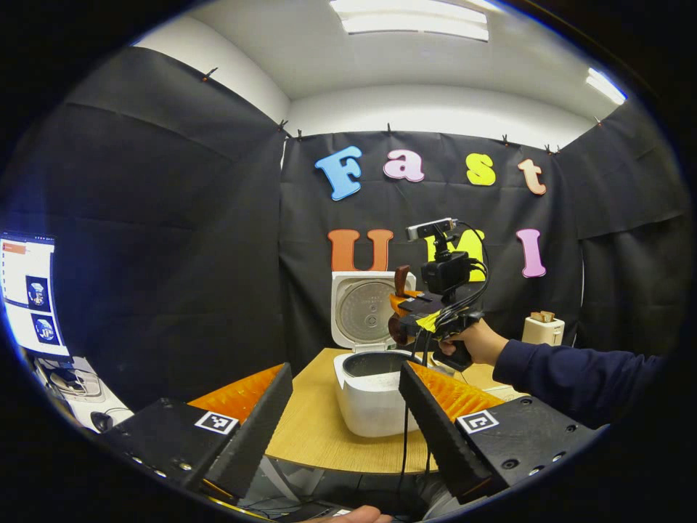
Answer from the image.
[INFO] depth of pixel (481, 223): 1.067 m
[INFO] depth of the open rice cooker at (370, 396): 0.348 m
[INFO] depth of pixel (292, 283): 1.156 m
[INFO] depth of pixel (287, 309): 1.143 m
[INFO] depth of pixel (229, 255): 0.878 m
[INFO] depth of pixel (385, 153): 1.201 m
